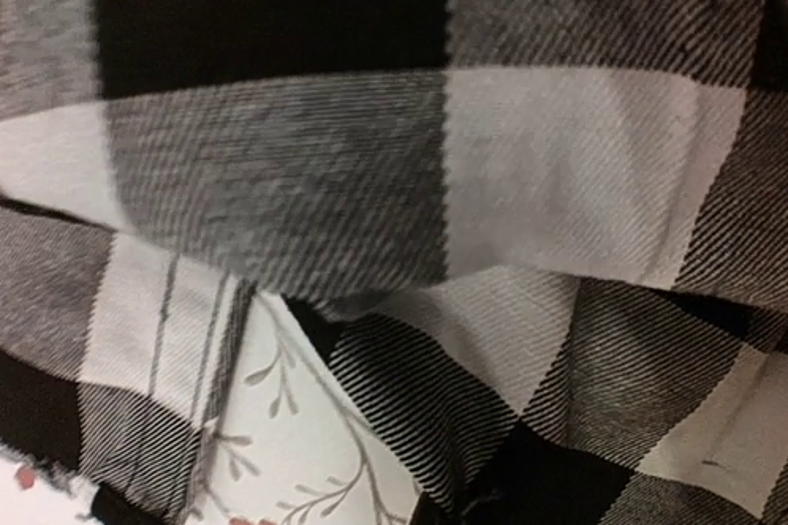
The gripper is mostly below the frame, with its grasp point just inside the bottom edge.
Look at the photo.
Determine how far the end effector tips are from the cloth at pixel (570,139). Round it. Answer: 7 centimeters
